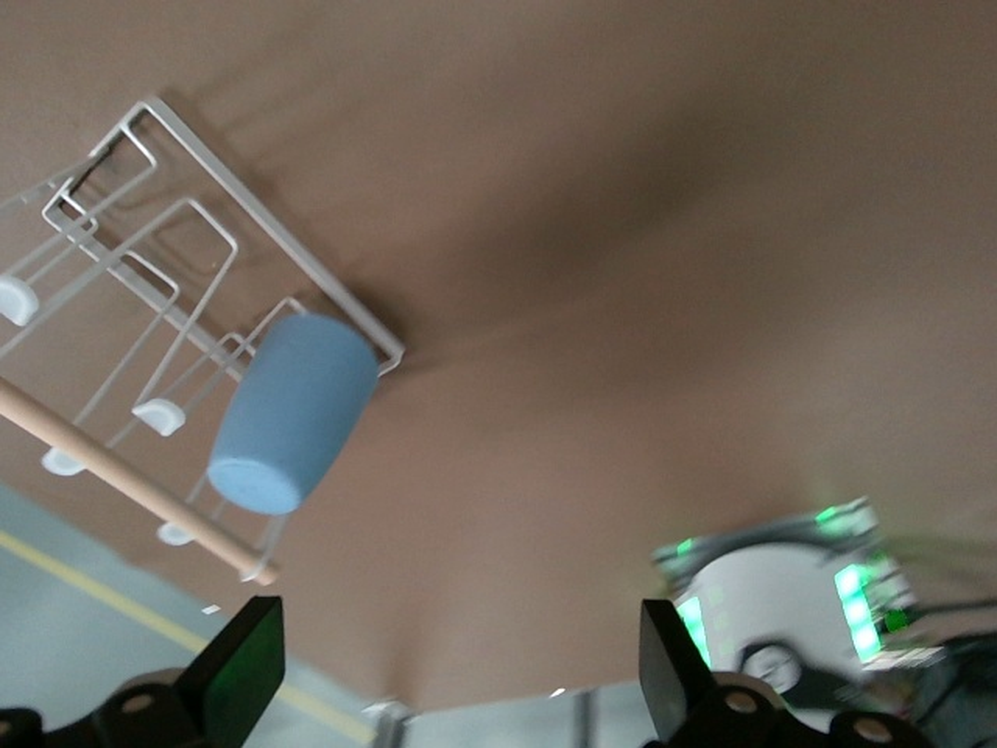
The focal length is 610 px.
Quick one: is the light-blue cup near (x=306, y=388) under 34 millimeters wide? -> No.
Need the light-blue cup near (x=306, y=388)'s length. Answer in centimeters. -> 12.0
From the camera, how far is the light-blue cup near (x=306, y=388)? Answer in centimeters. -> 33.7
